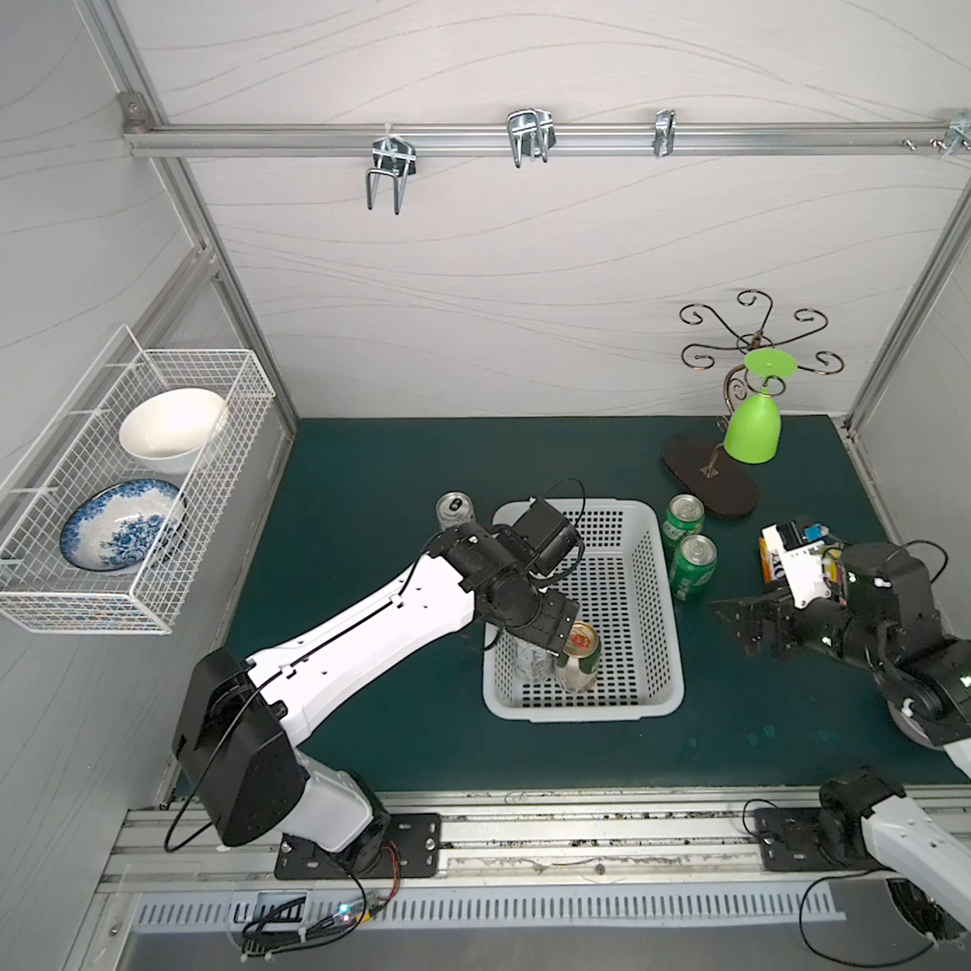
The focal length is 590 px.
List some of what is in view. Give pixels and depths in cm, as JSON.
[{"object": "green can front", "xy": [696, 556], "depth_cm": 91.0}, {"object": "green can", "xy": [685, 515], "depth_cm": 96.2}, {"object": "gold top green can", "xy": [582, 649], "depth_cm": 80.7}, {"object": "blue patterned plate", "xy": [115, 527], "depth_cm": 66.2}, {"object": "green plastic goblet", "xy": [752, 436], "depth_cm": 94.0}, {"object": "aluminium base rail", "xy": [493, 839], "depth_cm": 76.2}]
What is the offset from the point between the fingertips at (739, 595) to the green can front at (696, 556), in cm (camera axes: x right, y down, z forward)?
-1.0, -2.3, 18.1
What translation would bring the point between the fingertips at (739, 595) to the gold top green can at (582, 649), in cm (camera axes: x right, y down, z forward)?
-19.0, 9.0, 7.9
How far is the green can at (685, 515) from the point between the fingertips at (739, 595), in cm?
24.8
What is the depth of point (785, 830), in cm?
75.8
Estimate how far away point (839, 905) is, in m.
0.713
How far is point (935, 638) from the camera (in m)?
0.533
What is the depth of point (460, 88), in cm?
80.0
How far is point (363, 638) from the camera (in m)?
0.474
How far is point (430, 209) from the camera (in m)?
0.897
